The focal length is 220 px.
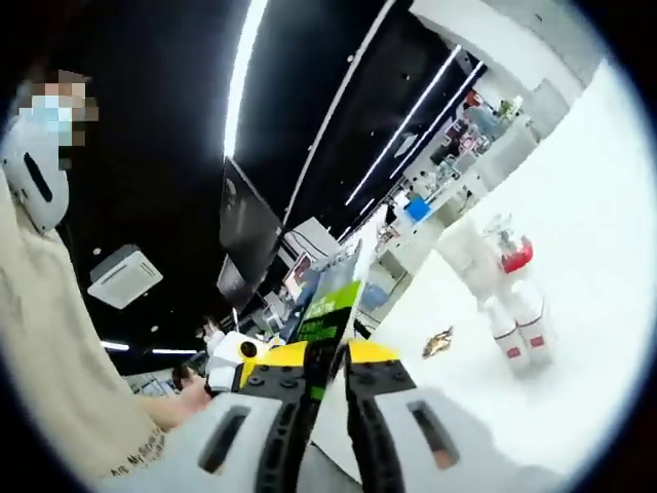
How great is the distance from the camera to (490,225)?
0.562 feet

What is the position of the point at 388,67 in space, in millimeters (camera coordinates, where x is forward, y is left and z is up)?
(2356, -950, 2741)

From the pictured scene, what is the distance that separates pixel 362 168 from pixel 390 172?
3.431 ft

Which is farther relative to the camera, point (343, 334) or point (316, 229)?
point (316, 229)

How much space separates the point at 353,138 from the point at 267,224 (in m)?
3.635

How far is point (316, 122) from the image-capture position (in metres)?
2.712

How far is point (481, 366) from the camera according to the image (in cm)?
20.2

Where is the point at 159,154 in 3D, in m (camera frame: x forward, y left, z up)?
(1.434, 1.558, 0.858)

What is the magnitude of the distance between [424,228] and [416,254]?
1.413ft

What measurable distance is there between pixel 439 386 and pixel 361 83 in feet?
11.263

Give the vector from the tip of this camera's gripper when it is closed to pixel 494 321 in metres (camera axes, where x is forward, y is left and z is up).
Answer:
(0.018, -0.144, -0.015)

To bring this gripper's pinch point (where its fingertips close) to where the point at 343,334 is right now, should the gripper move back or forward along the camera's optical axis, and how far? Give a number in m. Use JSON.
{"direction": "back", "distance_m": 0.024}

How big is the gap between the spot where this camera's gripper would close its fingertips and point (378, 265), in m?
4.052

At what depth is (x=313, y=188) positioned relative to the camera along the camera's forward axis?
14.224 feet

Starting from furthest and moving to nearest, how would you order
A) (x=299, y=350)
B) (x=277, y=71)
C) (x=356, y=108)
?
(x=356, y=108) > (x=277, y=71) > (x=299, y=350)

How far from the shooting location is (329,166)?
399.6 cm

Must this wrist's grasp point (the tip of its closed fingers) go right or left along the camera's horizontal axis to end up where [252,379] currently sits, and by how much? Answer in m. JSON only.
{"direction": "left", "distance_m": 0.040}

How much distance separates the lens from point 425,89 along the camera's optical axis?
330.9cm

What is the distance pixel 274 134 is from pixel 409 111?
3177 millimetres

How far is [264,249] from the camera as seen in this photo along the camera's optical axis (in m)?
0.728

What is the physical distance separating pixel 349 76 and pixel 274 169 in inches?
68.98

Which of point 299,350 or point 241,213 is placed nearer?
point 299,350

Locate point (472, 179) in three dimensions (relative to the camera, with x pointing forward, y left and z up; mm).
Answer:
(1824, -1546, 710)

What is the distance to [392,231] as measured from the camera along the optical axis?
126.71 inches

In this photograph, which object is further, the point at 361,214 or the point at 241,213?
the point at 361,214

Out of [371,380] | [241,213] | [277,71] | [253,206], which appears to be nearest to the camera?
[371,380]

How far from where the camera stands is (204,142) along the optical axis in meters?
1.732
